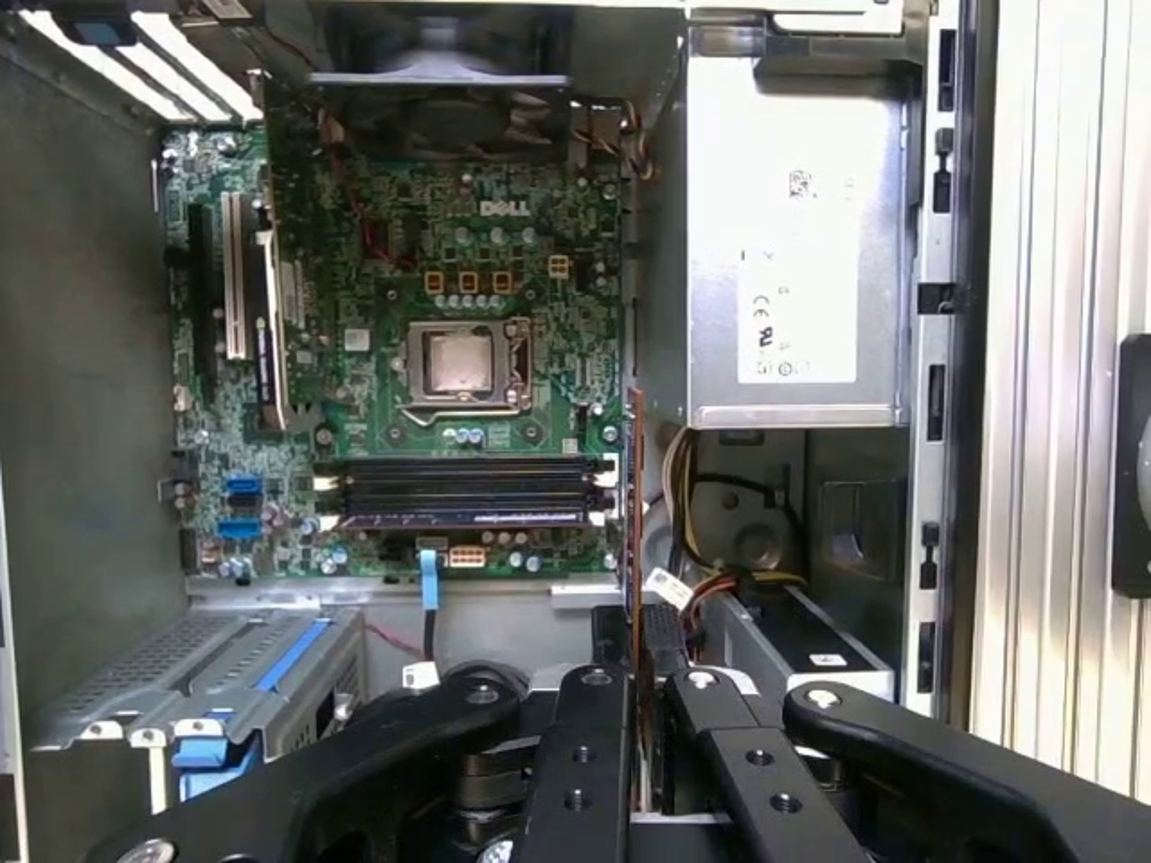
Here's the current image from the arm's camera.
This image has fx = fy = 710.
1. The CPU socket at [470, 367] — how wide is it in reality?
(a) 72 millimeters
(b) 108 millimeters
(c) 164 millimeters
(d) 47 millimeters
d
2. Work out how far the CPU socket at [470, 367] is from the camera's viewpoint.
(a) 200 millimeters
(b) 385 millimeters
b
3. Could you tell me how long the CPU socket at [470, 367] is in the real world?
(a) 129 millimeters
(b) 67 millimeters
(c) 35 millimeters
b
